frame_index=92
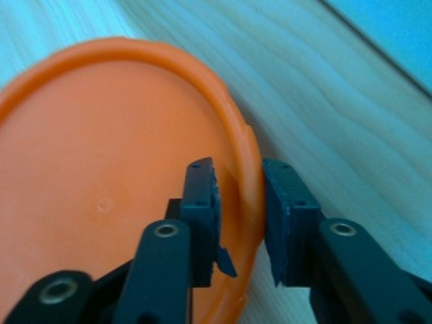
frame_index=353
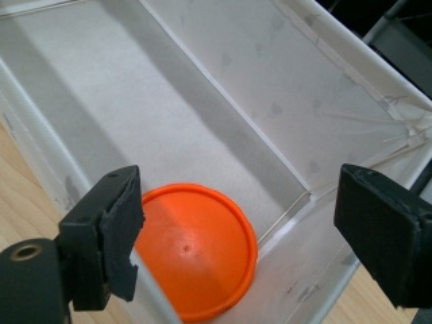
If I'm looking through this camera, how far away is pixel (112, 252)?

2.9 inches

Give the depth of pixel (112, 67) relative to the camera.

16.0 inches

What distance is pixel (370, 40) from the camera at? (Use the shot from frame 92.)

5.5 inches

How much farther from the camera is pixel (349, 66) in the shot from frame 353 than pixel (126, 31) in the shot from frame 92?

5.3 inches

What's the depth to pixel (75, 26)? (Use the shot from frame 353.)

16.6 inches

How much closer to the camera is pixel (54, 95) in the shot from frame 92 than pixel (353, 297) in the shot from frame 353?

8.4 inches

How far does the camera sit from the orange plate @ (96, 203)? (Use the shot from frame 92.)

4.8 inches

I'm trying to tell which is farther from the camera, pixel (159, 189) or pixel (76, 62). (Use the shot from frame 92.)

pixel (76, 62)

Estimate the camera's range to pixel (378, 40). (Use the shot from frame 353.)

54.7 inches

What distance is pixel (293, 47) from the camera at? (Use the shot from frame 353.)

13.1 inches

